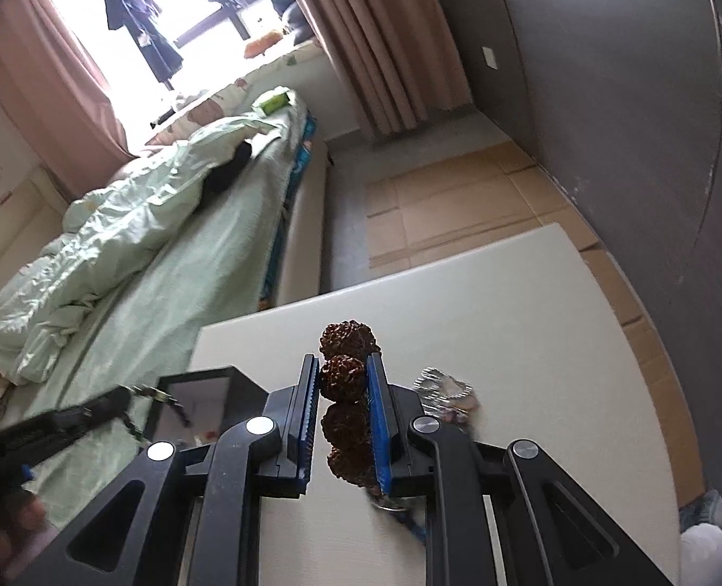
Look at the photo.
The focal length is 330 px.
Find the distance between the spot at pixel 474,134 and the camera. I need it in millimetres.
1319 millimetres.
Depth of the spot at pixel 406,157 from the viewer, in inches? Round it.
55 inches.
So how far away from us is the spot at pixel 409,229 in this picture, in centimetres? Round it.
108 centimetres.
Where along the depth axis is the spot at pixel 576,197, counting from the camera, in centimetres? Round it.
81 centimetres.
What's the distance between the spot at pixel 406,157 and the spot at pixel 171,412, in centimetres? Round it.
141 centimetres.
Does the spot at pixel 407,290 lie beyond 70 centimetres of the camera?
Nope.
